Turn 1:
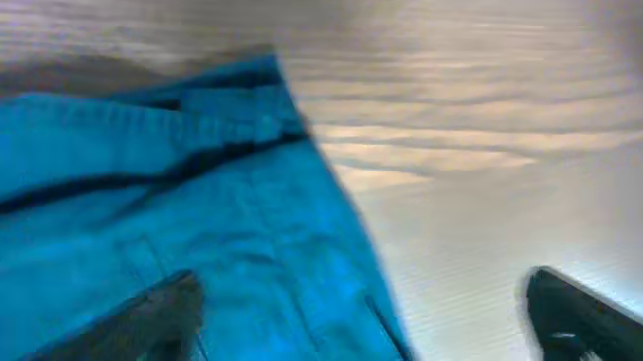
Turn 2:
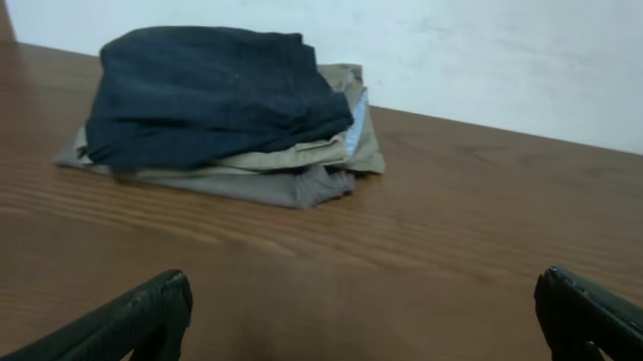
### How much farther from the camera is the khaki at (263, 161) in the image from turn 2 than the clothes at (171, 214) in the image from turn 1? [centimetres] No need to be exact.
16

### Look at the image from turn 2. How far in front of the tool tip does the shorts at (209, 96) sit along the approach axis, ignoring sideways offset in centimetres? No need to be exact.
28

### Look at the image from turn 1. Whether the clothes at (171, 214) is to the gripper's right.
no

